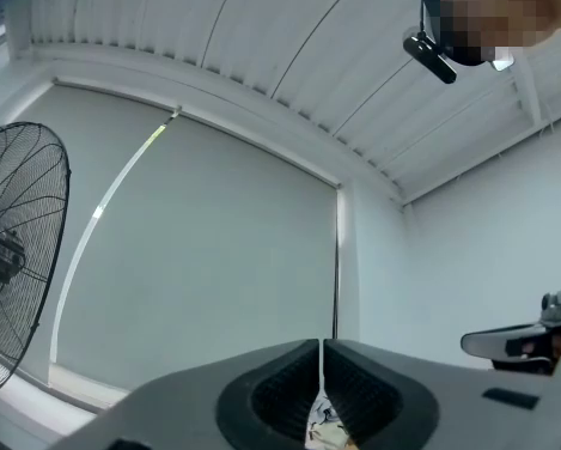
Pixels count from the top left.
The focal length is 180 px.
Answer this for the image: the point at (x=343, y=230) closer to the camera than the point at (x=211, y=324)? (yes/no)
no
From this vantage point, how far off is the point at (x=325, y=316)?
roughly 1.25 m
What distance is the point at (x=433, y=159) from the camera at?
roughly 1.68 m
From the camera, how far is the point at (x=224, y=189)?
roughly 1.36 m
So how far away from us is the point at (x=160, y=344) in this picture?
roughly 0.78 m
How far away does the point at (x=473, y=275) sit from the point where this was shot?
roughly 1.12 m
